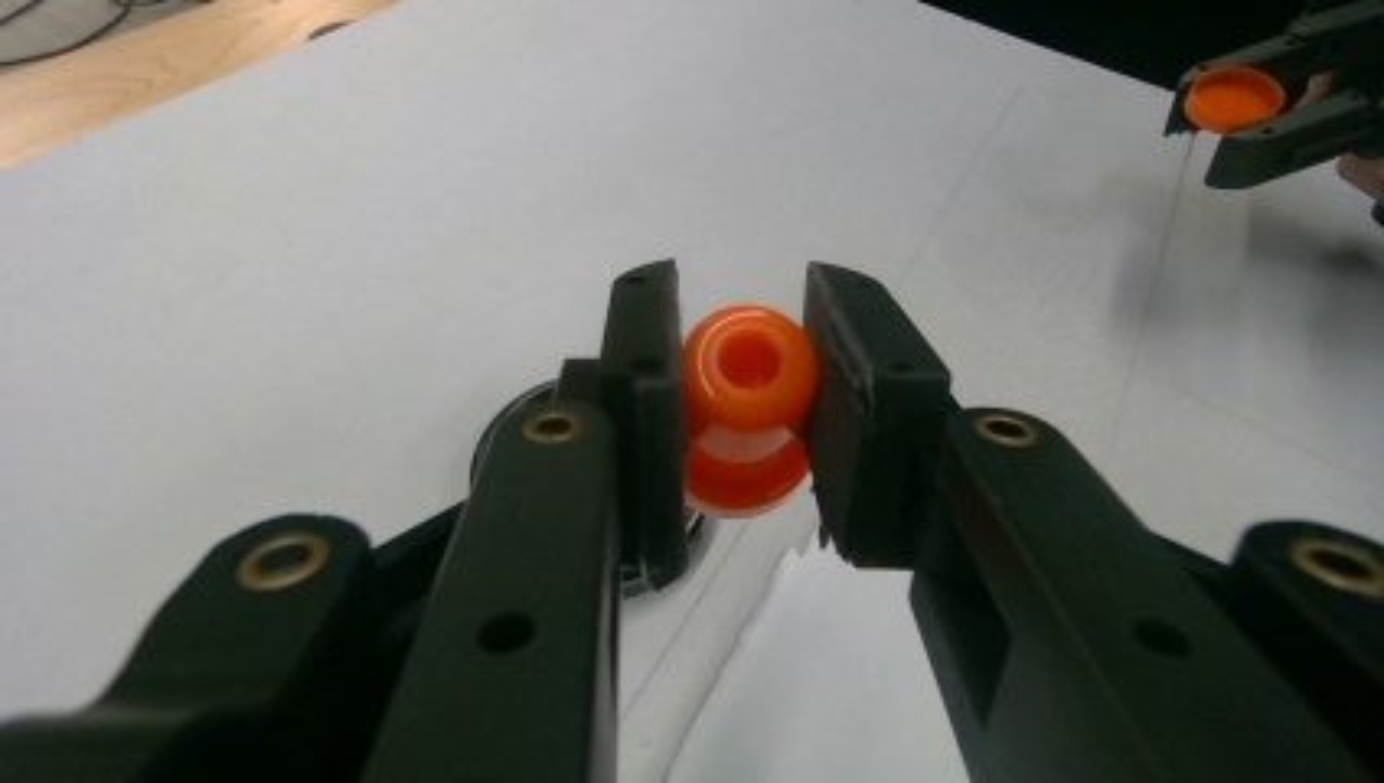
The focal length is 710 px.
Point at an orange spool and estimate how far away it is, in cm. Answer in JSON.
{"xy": [745, 350], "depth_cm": 10.2}
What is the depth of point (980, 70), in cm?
40.0
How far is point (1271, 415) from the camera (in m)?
0.262
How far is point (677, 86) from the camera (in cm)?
35.0
